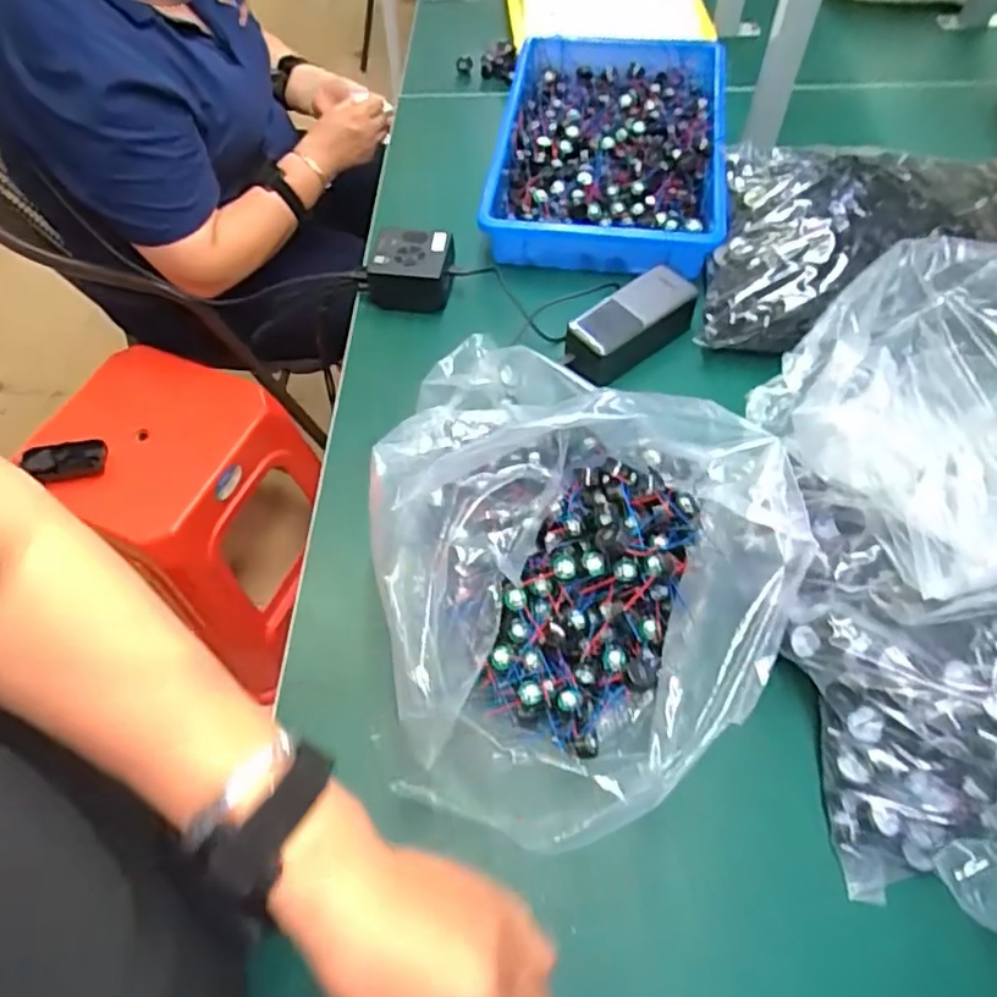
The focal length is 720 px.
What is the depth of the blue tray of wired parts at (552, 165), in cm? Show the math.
Edge pixels: (480, 199), (727, 201)
Physical size ≈ 28.8 cm
Apparent size = √((727 − 480)² + (201 − 199)²) = 247 px
Distance = focal length × physical size / apparent size = 720 × 28.8 / 247 = 84.0 cm
